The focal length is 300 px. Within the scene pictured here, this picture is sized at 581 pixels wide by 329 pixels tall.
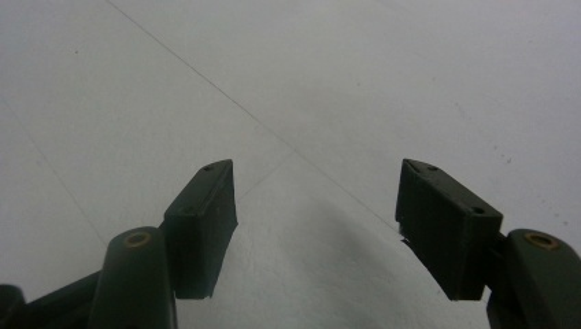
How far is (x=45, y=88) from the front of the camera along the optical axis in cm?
17.8

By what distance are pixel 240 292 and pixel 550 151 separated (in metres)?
0.170

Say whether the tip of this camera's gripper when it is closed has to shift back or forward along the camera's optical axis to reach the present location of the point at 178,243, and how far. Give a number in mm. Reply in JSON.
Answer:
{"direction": "back", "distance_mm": 44}

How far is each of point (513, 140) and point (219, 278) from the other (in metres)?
0.164

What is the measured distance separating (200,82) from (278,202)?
92mm

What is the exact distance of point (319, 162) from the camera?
15.2 cm

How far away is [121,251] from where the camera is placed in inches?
2.43

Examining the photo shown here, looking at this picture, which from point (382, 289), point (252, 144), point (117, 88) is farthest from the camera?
point (117, 88)

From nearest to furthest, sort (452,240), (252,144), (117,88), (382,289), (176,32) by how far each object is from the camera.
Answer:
(452,240) → (382,289) → (252,144) → (117,88) → (176,32)

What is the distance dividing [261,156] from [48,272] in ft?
0.340

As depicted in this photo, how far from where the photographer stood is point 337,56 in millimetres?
193

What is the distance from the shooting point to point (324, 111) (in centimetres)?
16.9

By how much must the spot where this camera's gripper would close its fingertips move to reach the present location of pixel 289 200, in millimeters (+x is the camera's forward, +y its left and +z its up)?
(29, 9, -11)

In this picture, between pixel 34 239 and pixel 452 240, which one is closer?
pixel 452 240

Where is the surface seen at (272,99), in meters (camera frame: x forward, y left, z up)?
(0.174, 0.010, 0.038)

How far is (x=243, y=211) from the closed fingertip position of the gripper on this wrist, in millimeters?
43

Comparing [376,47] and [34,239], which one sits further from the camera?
[376,47]

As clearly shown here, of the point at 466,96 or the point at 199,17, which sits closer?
the point at 466,96

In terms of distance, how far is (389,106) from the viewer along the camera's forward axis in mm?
171

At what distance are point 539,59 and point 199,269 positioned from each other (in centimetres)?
23.8

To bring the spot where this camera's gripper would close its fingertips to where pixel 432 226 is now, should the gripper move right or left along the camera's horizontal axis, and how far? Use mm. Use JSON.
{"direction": "right", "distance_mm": 30}

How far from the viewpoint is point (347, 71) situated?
185 millimetres

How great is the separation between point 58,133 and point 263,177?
116 millimetres

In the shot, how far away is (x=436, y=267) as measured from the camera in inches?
3.13

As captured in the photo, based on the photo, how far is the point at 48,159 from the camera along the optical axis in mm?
153

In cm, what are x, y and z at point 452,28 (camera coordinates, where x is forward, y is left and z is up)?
(20.8, -11.5, 9.6)

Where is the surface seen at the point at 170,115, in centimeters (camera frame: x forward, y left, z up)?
(16.7, 6.7, 2.7)
